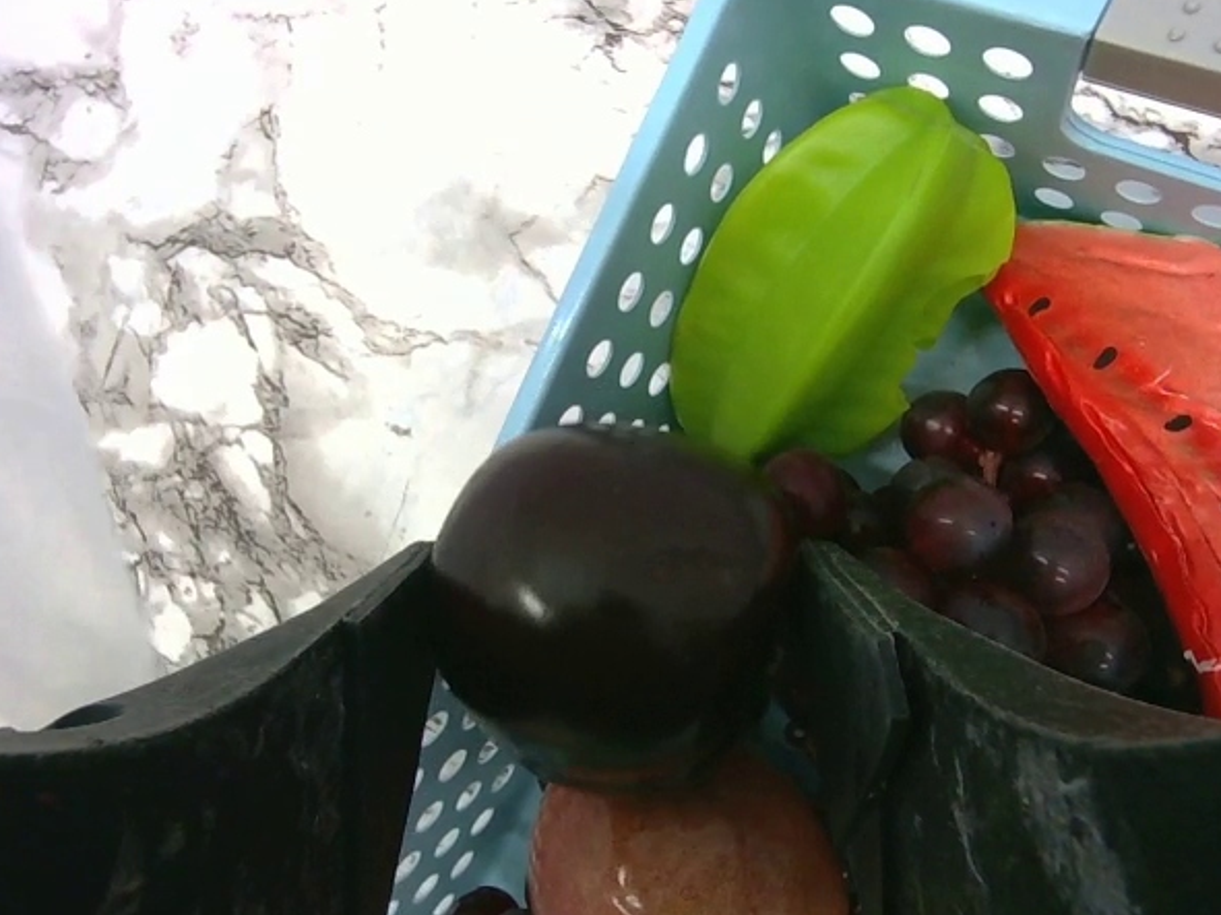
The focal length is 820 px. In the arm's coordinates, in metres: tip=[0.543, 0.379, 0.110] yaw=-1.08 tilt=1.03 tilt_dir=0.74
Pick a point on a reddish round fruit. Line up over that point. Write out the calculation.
Reddish round fruit: pixel (726, 864)
Where the gripper would land: (617, 555)
Gap right in the picture ≈ 0.018 m
Gap up in the picture ≈ -0.055 m
Picture right, in the arm's axes = (cos(yaw), sin(yaw)) = (cos(-1.08), sin(-1.08)) = (0.471, -0.882)
Picture up, in the arm's axes = (-sin(yaw), cos(yaw)) = (0.882, 0.471)
Move = gap right × picture right + gap up × picture up = 0.018 × (0.471, -0.882) + (-0.055) × (0.882, 0.471) = (-0.040, -0.042) m
New position = tip + move = (0.543, 0.379) + (-0.040, -0.042) = (0.503, 0.337) m
Length of the move = √((-0.040)² + (-0.042)²) = 0.058 m
Lined up before moving (within 0.02 m)? 0.058 ≥ 0.02, so no
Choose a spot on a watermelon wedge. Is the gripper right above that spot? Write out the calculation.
Watermelon wedge: pixel (1168, 348)
Where the gripper would land: (617, 555)
Gap right in the picture ≈ 0.098 m
Gap up in the picture ≈ 0.039 m
Picture right, in the arm's axes = (cos(yaw), sin(yaw)) = (cos(-1.08), sin(-1.08)) = (0.471, -0.882)
Picture up, in the arm's axes = (-sin(yaw), cos(yaw)) = (0.882, 0.471)
Move = gap right × picture right + gap up × picture up = 0.098 × (0.471, -0.882) + 0.039 × (0.882, 0.471) = (0.081, -0.068) m
New position = tip + move = (0.543, 0.379) + (0.081, -0.068) = (0.624, 0.311) m
Length of the move = √(0.081² + (-0.068)²) = 0.106 m
Lined up (within 0.02 m)? 0.106 ≥ 0.02, so no
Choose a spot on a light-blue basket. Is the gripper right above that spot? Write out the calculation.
Light-blue basket: pixel (790, 38)
Where the gripper would land: (617, 555)
Gap right in the picture ≈ 0.031 m
Gap up in the picture ≈ 0.103 m
Picture right, in the arm's axes = (cos(yaw), sin(yaw)) = (cos(-1.08), sin(-1.08)) = (0.471, -0.882)
Picture up, in the arm's axes = (-sin(yaw), cos(yaw)) = (0.882, 0.471)
Move = gap right × picture right + gap up × picture up = 0.031 × (0.471, -0.882) + 0.103 × (0.882, 0.471) = (0.105, 0.021) m
New position = tip + move = (0.543, 0.379) + (0.105, 0.021) = (0.648, 0.400) m
Length of the move = √(0.105² + 0.021²) = 0.107 m
Lined up (within 0.02 m)? 0.107 ≥ 0.02, so no
